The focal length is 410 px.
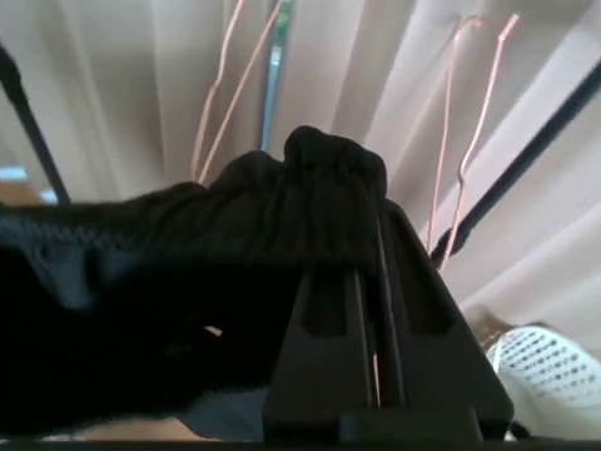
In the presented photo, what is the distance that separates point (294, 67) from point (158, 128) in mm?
445

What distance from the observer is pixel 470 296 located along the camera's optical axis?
102.0cm

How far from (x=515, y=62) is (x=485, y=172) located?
228 mm

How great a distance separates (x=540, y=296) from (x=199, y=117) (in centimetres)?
90.7

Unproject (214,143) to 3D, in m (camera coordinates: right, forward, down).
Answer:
(-0.198, 0.976, -0.193)

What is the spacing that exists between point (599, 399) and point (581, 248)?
0.566 m

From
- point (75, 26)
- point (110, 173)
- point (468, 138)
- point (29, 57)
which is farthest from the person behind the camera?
point (110, 173)

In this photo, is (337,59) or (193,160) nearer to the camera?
(337,59)

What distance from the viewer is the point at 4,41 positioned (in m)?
0.904

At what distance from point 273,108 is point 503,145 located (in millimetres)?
411

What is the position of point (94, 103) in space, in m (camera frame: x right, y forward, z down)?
(-0.475, 0.982, -0.284)

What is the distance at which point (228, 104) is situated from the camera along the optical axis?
2.745ft

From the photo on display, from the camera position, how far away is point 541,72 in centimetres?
54.1

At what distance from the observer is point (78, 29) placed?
0.798m

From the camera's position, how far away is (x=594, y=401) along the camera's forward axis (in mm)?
1089

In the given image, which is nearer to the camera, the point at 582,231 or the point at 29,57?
the point at 582,231

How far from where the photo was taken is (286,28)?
2.031ft

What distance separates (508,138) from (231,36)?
50.3 cm

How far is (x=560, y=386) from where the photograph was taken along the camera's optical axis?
1.180 metres

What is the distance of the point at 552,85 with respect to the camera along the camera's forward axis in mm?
563

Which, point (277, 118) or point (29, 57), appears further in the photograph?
point (29, 57)

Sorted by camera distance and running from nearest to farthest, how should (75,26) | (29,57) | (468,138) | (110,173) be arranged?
(468,138) < (75,26) < (29,57) < (110,173)

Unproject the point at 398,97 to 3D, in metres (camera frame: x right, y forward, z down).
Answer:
(0.166, 0.673, -0.215)
